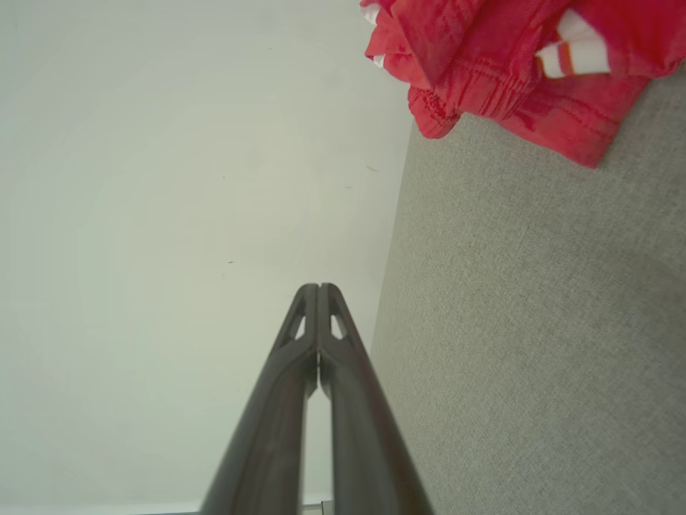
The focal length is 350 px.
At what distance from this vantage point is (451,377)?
0.810 ft

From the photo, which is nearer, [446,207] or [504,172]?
[504,172]

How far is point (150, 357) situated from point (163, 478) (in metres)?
0.479

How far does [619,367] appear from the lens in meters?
0.129

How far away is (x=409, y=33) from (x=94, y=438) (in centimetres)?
104.6

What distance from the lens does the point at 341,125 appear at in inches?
20.40

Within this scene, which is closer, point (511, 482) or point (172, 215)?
point (511, 482)

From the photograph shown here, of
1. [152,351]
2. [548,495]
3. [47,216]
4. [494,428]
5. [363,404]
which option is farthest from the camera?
[152,351]

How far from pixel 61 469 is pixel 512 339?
1.129 metres

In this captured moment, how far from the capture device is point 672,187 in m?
0.111

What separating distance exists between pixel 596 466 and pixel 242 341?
25.72 inches

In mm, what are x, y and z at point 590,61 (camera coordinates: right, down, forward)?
(75, -59, 104)

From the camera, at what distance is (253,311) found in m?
0.673

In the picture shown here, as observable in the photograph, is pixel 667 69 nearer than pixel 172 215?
Yes

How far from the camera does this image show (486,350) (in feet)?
0.677

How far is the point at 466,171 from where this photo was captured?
0.234 meters

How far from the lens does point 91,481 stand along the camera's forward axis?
2.896ft

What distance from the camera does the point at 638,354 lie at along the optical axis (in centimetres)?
12.3

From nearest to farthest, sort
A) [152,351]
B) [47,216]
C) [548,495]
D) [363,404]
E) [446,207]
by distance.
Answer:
1. [363,404]
2. [548,495]
3. [446,207]
4. [47,216]
5. [152,351]

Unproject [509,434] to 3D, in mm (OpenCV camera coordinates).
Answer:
(88, 94, 187)

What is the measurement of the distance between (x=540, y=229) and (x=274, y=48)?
0.435m

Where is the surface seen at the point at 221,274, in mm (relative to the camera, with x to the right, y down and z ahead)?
(-219, 30, 620)

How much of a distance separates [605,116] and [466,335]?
0.146 meters
